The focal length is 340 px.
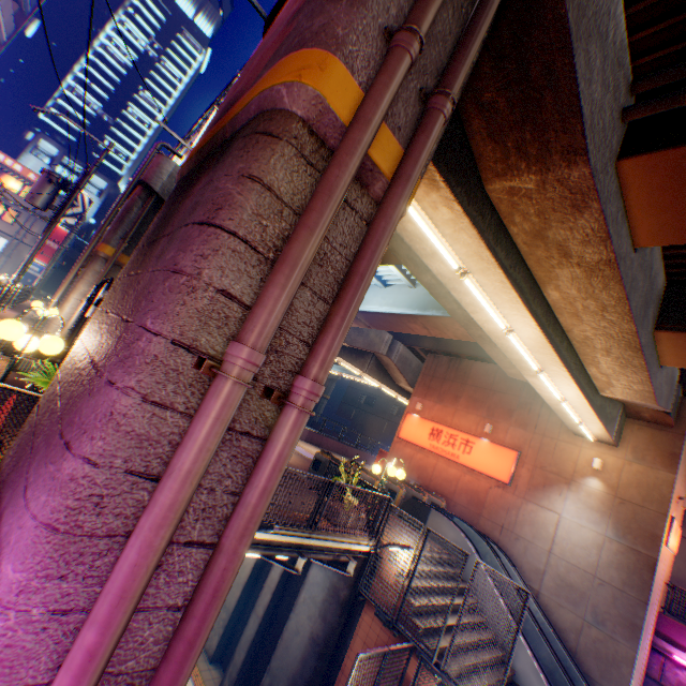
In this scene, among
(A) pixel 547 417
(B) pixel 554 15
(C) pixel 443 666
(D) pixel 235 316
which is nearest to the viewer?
(D) pixel 235 316

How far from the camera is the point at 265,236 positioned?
2.40 metres

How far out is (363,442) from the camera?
54.1 meters

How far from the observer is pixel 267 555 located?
8.67 m

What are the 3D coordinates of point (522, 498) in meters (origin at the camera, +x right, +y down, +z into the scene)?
(7.98, 6.93, 15.25)

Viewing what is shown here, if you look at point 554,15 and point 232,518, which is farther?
point 554,15

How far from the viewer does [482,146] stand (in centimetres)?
498

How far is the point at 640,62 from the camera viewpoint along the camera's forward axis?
201 inches

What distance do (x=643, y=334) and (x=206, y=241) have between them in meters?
9.50

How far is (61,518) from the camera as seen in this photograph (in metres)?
1.88

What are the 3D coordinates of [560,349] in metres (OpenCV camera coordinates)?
(5.39, 0.17, 8.52)

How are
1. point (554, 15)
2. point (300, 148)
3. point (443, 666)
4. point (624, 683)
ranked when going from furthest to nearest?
1. point (624, 683)
2. point (443, 666)
3. point (554, 15)
4. point (300, 148)

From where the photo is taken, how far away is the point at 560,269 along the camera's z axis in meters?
6.46

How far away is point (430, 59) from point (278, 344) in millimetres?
2891

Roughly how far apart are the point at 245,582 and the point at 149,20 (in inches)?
3567

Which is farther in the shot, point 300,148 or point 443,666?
point 443,666

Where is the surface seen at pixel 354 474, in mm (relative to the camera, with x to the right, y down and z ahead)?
(330, 3849, 10055)

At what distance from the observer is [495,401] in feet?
59.0

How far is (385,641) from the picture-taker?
28.2ft

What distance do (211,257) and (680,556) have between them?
42.1 m

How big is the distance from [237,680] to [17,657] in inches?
478

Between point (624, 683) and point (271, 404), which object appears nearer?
point (271, 404)

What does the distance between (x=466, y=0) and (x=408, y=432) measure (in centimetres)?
1934
